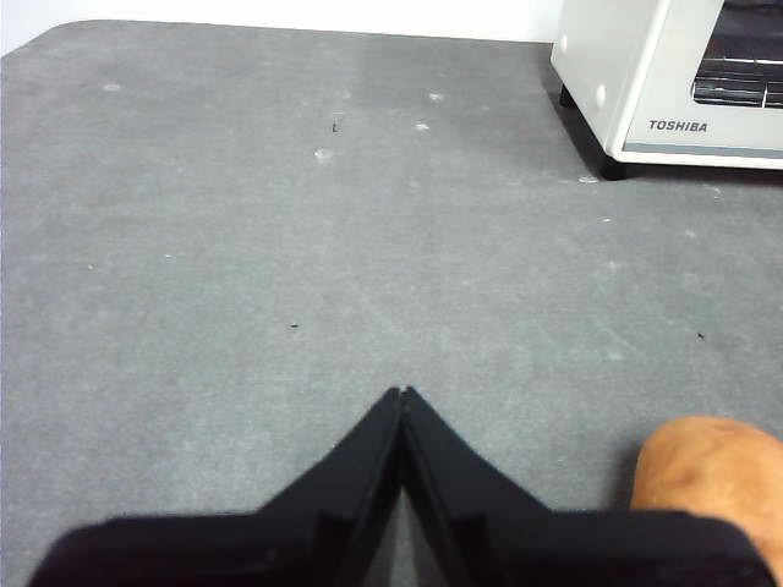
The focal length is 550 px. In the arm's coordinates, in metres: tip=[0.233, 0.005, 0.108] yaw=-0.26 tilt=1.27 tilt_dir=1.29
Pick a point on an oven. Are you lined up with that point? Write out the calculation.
Oven: pixel (667, 73)
Where the gripper would land, going straight down: below the image
Error right in the image: about 0.171 m
Error up in the image: about 0.295 m
Image right, in the arm's axes = (cos(yaw), sin(yaw)) = (cos(-0.26), sin(-0.26)) = (0.966, -0.257)
Image up, in the arm's axes = (-sin(yaw), cos(yaw)) = (0.257, 0.966)
Move = error right * image right + error up * image up = 0.171 * (0.966, -0.257) + 0.295 * (0.257, 0.966) = (0.241, 0.241) m
New position = tip + move = (0.233, 0.005) + (0.241, 0.241) = (0.474, 0.246) m
Distance to move = sqrt(0.241^2 + 0.241^2) = 0.341 m
Lined up (within 0.02 m)? 0.341 >= 0.02, so no
